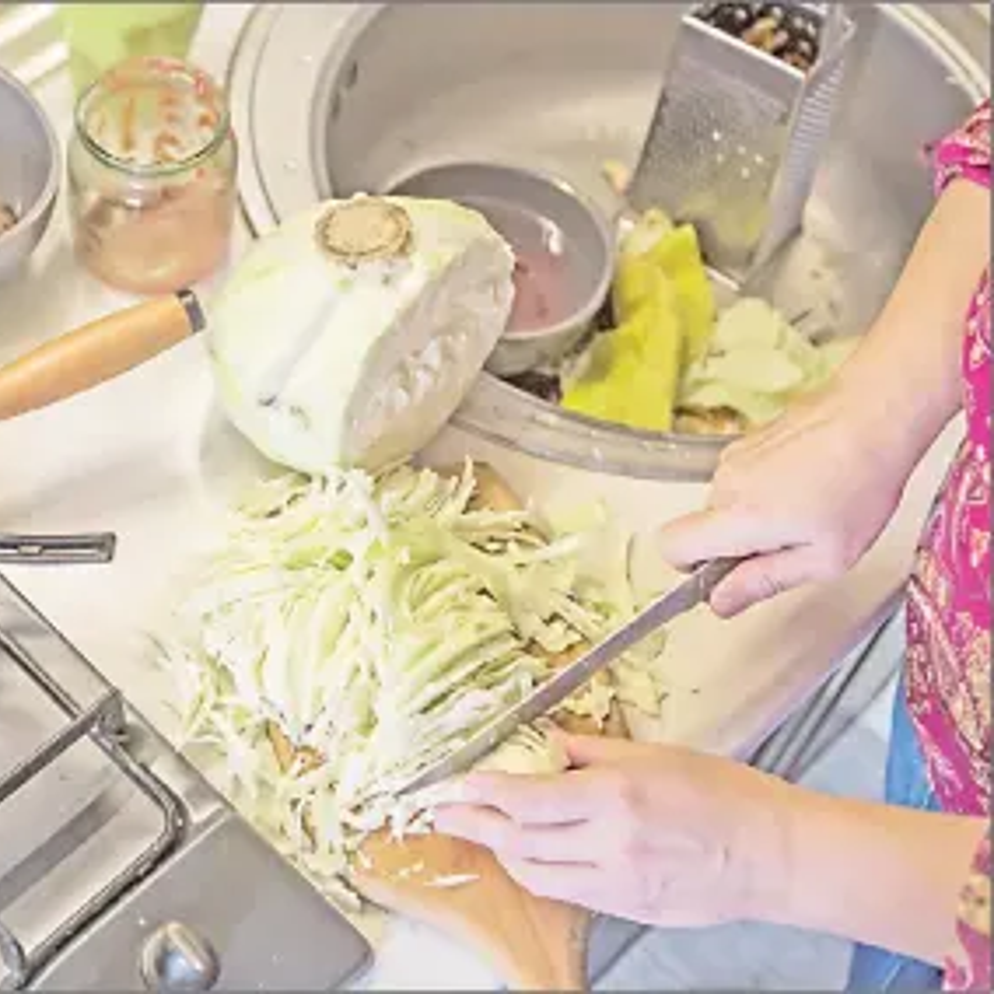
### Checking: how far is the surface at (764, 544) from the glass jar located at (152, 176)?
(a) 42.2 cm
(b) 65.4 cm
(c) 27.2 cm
a

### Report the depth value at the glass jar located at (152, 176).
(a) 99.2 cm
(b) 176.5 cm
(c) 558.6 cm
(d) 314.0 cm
b

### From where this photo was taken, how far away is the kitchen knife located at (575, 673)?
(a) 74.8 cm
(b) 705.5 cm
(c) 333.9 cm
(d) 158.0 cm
d

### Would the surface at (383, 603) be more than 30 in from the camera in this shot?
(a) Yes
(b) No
a

